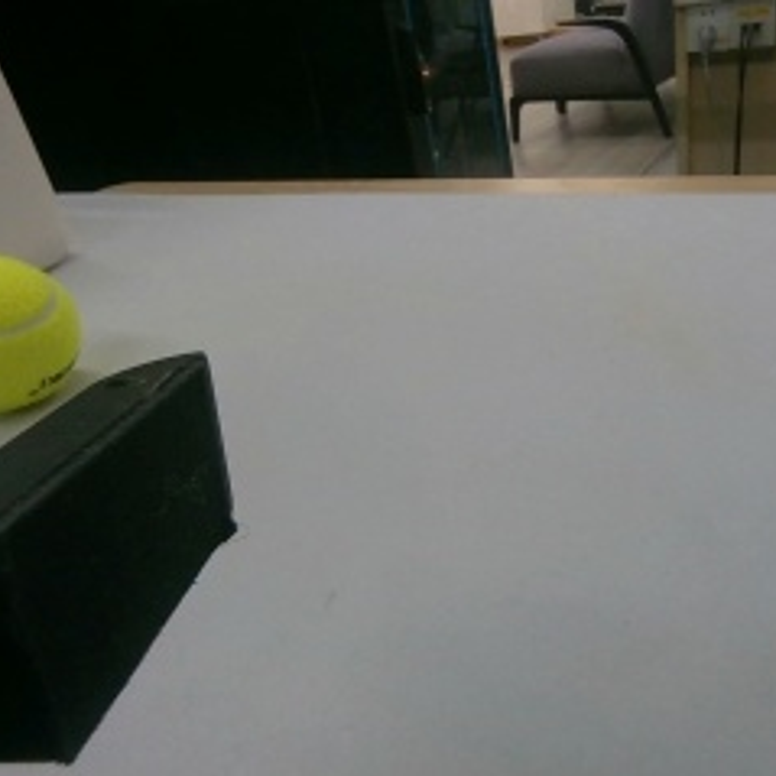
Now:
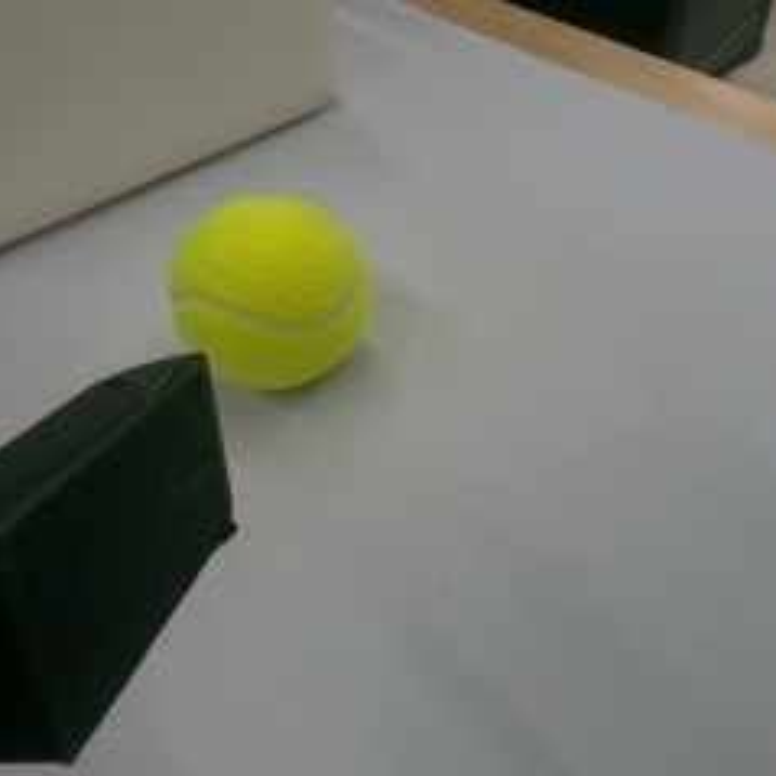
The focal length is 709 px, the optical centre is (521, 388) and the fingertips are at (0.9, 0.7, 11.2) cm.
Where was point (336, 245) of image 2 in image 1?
[30, 270]
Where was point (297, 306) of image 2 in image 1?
out of view
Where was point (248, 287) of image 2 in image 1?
out of view
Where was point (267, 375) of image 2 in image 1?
out of view
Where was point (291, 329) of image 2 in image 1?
out of view
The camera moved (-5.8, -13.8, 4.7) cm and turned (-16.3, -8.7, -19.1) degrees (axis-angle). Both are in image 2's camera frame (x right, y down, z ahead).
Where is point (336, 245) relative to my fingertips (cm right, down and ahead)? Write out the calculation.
Match in image 1: (30, 270)
Lens distortion: small
With the camera's turn undone = (30, 270) rotated by (16.3, 8.7, 19.1) degrees = (225, -79)
Parallax in y = -79 - 245 = -324 px
Pixels from centre = -79 - 388 = -467 px
Depth = (focal length × move down - pixels from centre × move ahead) / parallax = (709 × (-13.8) - (-467) × 4.7) / (-324) = (-9784.2 - (-2194.9)) / (-324) = -7589.3 / (-324) = 23.4 cm
Right of the camera = (x - centre x) × depth / focal length = (336 - 521) × 23.4 / 709 = -6.1 cm
Down from the camera = (y - centre y) × depth / focal length = (245 - 388) × 23.4 / 709 = -4.7 cm
Offset = (right, down, depth) - fingertips = (-6.1, -4.7, 23.4) - (0.9, 0.7, 11.2) = (-7.0, -5.4, 12.2) cm
Between the fingers? no
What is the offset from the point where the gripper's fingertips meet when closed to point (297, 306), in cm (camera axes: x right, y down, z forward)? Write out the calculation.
Match in image 1: out of view, so can't triangulate
Depth ≈ 22.3 cm
Right of the camera = (x - centre x) × depth / focal length = (297 - 521) × 22.3 / 709 = -7.0 cm
Down from the camera = (y - centre y) × depth / focal length = (306 - 388) × 22.3 / 709 = -2.6 cm
Offset = (right, down, depth) - fingertips = (-7.0, -2.6, 22.3) - (0.9, 0.7, 11.2) = (-7.9, -3.3, 11.1) cm
Between the fingers? no
